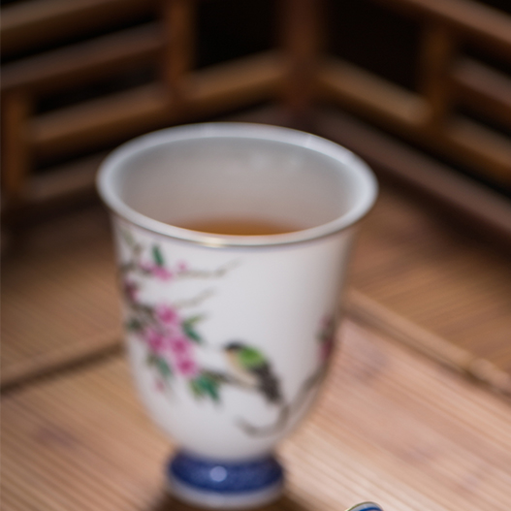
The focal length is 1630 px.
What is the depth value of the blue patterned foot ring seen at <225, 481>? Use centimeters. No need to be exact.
The camera is 37 cm from the blue patterned foot ring seen at <225, 481>.

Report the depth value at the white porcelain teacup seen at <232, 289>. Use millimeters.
It's roughly 339 mm from the lens.

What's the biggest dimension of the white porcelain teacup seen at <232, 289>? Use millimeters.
I make the white porcelain teacup seen at <232, 289> about 84 mm.

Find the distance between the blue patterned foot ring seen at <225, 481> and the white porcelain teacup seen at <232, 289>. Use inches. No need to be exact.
~2 in

